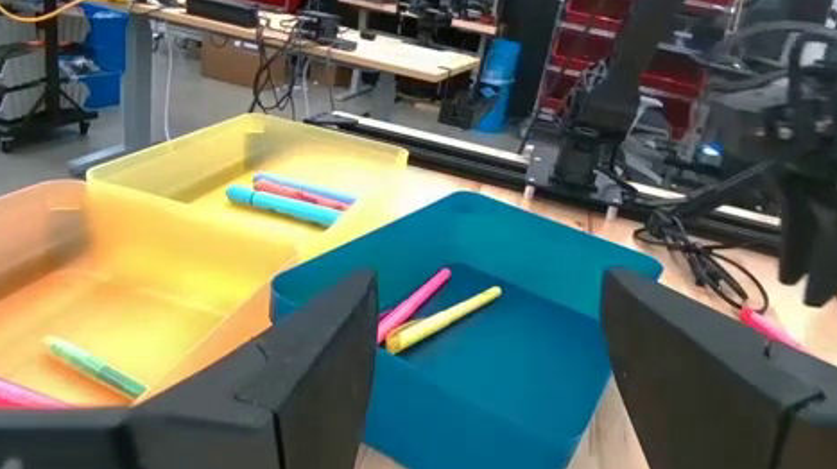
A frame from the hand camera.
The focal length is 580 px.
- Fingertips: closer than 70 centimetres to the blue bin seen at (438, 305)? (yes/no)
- Yes.
